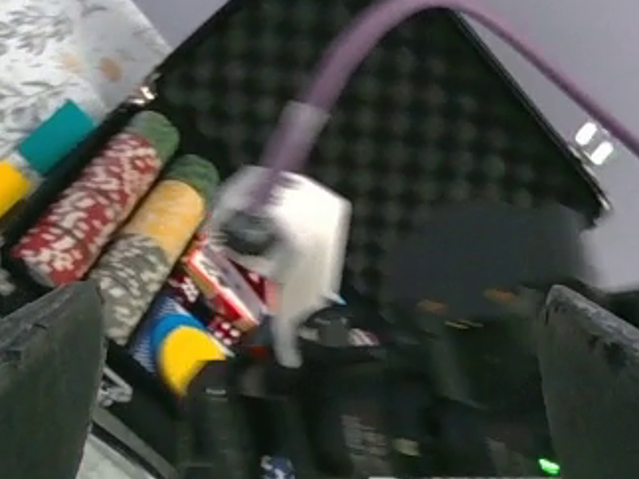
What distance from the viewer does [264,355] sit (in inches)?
13.82

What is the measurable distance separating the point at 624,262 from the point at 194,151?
385 mm

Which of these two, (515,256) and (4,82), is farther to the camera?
(4,82)

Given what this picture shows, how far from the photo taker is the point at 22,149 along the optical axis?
0.557 metres

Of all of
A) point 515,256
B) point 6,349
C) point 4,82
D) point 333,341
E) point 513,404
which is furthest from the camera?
point 4,82

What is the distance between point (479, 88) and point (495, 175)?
0.070m

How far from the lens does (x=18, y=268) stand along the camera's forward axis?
46.3cm

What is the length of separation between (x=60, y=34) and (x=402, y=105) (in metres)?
0.265

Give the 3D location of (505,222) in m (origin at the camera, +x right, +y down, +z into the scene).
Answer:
(0.064, -0.006, 0.293)

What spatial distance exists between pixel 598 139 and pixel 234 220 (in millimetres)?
440

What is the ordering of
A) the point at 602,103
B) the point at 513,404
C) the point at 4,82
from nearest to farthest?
1. the point at 513,404
2. the point at 4,82
3. the point at 602,103

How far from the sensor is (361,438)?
0.351 m

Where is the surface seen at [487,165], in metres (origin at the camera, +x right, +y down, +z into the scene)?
(0.124, -0.055, 0.626)

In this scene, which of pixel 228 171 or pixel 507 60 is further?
pixel 507 60

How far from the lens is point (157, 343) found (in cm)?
51.7

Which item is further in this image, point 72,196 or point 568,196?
point 568,196

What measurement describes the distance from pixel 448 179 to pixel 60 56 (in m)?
0.303

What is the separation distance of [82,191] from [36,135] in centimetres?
6.9

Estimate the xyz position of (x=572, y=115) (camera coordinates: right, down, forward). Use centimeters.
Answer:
(20.7, -10.1, 68.8)

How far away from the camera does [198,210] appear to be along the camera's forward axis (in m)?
0.592

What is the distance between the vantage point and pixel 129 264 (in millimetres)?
516

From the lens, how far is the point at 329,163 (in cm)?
64.2

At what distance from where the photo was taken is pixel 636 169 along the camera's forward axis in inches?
27.45
